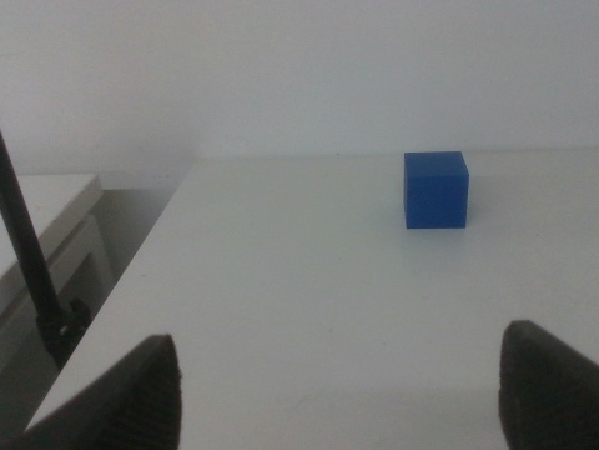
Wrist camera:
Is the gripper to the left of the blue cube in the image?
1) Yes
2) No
1) Yes
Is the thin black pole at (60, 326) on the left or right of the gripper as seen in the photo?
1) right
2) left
2) left
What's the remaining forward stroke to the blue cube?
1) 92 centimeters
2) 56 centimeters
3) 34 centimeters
3) 34 centimeters
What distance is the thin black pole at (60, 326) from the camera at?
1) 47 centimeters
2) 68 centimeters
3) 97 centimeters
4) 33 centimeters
1) 47 centimeters
